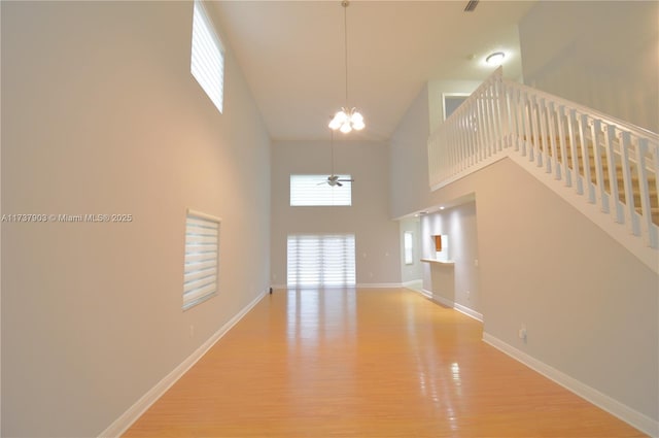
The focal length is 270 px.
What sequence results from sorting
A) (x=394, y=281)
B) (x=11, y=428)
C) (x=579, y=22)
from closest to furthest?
(x=11, y=428) → (x=579, y=22) → (x=394, y=281)

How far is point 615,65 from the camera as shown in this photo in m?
3.37

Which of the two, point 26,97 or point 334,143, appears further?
point 334,143

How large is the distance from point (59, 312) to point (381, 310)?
17.6 feet

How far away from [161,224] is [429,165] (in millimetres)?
5129

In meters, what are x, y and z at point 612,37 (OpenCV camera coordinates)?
(3.52, -2.26, 3.37)

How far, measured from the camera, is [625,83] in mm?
3262

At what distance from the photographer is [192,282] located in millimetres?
3389

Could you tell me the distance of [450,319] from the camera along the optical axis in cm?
514

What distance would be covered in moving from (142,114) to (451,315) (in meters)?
5.86

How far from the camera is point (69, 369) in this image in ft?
5.50

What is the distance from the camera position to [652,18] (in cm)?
294

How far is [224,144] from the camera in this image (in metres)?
4.61

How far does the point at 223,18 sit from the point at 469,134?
14.5ft

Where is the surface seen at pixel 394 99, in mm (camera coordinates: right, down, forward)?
(1687, -3081, 6980)

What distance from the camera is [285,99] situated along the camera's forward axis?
22.7ft

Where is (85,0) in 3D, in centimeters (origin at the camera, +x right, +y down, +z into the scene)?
(-167, -149, 185)

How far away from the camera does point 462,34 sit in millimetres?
4848

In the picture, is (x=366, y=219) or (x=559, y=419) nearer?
(x=559, y=419)

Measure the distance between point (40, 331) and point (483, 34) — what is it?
681 cm

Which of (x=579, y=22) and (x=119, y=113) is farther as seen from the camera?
(x=579, y=22)

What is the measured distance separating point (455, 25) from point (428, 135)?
204 centimetres

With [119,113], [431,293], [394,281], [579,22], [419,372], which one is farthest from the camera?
[394,281]
